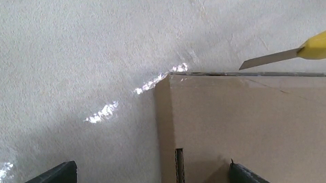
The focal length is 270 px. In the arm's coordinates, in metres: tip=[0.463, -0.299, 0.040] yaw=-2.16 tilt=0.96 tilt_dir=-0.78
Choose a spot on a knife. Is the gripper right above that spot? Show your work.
Knife: pixel (325, 41)
Going straight down, the gripper lands at: (143, 166)
Offset right in the picture ≈ 0.056 m
Offset up in the picture ≈ 0.054 m
Picture right, in the arm's axes = (cos(yaw), sin(yaw)) = (cos(-2.16), sin(-2.16)) = (-0.556, -0.831)
Picture up, in the arm's axes = (-sin(yaw), cos(yaw)) = (0.831, -0.556)
Move = offset right * picture right + offset up * picture up = 0.056 * (-0.556, -0.831) + 0.054 * (0.831, -0.556) = (0.014, -0.077) m
Goal = tip + move = (0.463, -0.299) + (0.014, -0.077) = (0.477, -0.376) m
Length of the move = sqrt(0.014^2 + (-0.077)^2) = 0.078 m
Lined up (within 0.02 m)? 0.078 >= 0.02, so no
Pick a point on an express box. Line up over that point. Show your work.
Express box: pixel (271, 164)
Going straight down, the gripper lands at: (143, 166)
Offset right in the picture ≈ 0.072 m
Offset up in the picture ≈ 0.002 m
Picture right, in the arm's axes = (cos(yaw), sin(yaw)) = (cos(-2.16), sin(-2.16)) = (-0.556, -0.831)
Picture up, in the arm's axes = (-sin(yaw), cos(yaw)) = (0.831, -0.556)
Move = offset right * picture right + offset up * picture up = 0.072 * (-0.556, -0.831) + 0.002 * (0.831, -0.556) = (-0.038, -0.061) m
Goal = tip + move = (0.463, -0.299) + (-0.038, -0.061) = (0.425, -0.360) m
Length of the move = sqrt((-0.038)^2 + (-0.061)^2) = 0.072 m
Lined up already (within 0.02 m)? 0.072 >= 0.02, so no
